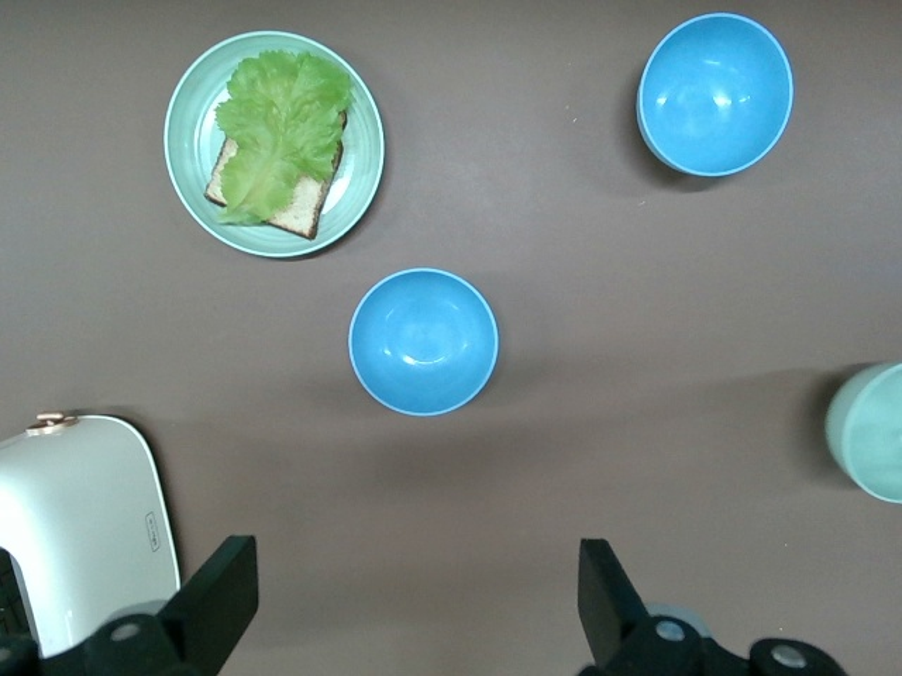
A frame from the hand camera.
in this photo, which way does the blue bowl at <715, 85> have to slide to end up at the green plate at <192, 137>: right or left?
Left
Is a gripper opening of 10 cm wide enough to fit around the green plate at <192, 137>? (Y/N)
N
